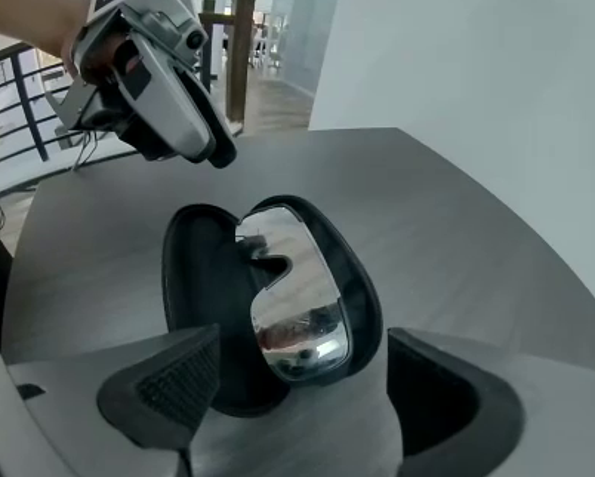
How far into the scene is the spot at (136, 221), counting from the camera? 8.2 in
Check if the spot at (244, 182) is closer to camera than the spot at (452, 85). Yes or no? yes
Which of the two, the spot at (435, 42) or the spot at (125, 196), is further from the camera? the spot at (435, 42)
Where along the depth axis is the spot at (252, 12), counting from the camera? 45.6 in
Tell me the distance from the viewpoint to the spot at (348, 415). 5.6 in
